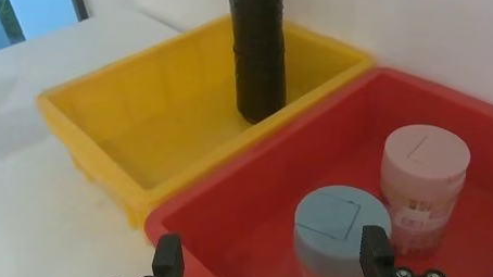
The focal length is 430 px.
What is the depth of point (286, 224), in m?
0.314
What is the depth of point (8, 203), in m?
0.356
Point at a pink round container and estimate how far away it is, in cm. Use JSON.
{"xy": [425, 156], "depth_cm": 25.1}
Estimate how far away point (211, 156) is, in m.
0.279
